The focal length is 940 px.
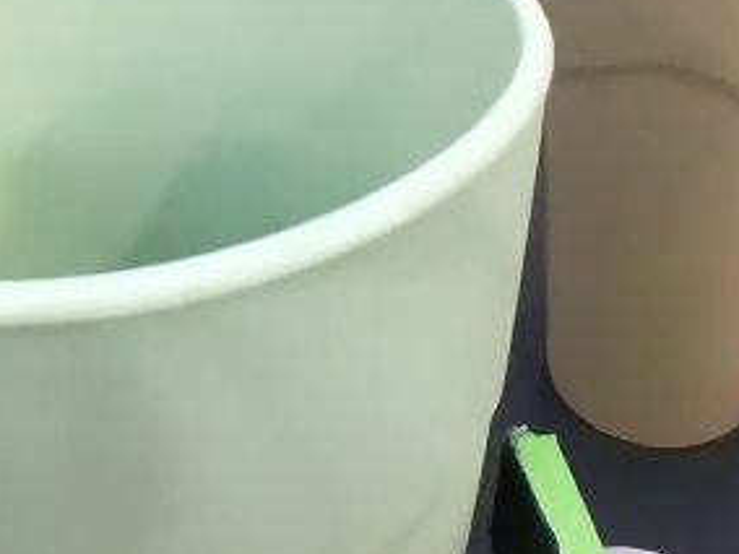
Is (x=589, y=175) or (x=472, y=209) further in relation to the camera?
(x=589, y=175)

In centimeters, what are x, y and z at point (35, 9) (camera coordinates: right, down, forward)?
(-4.7, -3.8, 12.4)

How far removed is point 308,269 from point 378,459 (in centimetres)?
2.6

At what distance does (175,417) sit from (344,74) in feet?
0.24

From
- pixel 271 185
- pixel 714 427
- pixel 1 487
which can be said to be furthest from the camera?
pixel 714 427

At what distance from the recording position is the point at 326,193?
0.14 metres

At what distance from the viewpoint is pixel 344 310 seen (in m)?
0.07

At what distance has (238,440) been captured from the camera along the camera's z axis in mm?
73

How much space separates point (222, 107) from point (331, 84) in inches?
0.73

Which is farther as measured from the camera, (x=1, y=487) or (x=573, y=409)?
(x=573, y=409)

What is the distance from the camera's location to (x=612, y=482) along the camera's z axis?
24.0 cm

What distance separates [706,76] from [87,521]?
0.462 ft

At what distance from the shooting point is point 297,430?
0.245ft

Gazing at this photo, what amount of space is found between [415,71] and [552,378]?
0.518 feet

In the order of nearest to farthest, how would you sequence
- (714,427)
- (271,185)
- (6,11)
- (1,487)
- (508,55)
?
1. (1,487)
2. (508,55)
3. (6,11)
4. (271,185)
5. (714,427)

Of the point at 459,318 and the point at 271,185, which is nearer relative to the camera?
the point at 459,318

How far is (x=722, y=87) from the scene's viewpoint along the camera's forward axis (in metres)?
0.17

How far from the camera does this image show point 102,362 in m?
0.07

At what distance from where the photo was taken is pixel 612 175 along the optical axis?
0.655 ft

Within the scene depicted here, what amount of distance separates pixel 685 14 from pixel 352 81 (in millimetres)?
71

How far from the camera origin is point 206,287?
6.2 cm

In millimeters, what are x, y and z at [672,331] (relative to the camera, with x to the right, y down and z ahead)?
(73, 14, 218)

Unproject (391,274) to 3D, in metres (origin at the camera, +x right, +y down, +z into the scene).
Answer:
(0.002, 0.000, 0.072)
